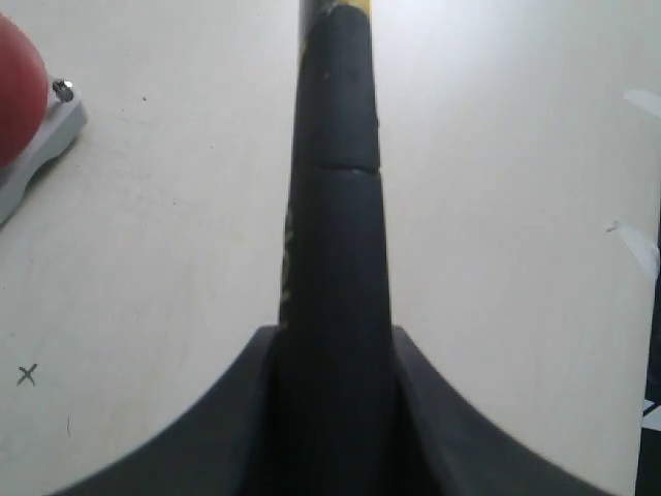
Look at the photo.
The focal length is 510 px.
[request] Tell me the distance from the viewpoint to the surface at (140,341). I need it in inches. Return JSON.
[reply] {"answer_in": 9.4}
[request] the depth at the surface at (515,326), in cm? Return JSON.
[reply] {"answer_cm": 29.8}
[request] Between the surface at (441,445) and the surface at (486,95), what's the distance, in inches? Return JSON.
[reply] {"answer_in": 12.6}
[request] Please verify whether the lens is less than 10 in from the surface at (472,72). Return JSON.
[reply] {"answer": false}
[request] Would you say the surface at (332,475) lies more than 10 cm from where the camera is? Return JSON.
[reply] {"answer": false}
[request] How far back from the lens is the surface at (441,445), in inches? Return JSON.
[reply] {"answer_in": 2.8}
